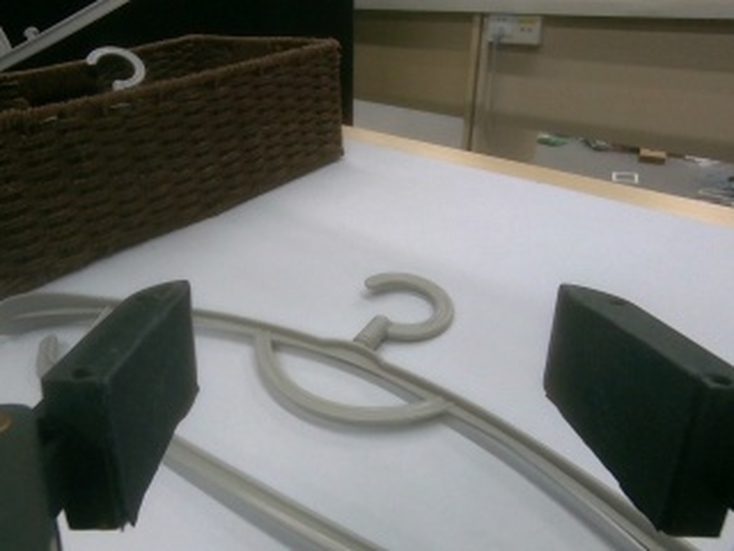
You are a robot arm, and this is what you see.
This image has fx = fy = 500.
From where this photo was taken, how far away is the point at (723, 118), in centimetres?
Around 148.0 centimetres.
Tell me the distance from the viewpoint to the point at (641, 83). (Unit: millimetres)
Roughly 1535 millimetres.
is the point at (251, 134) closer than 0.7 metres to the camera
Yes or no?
Yes.
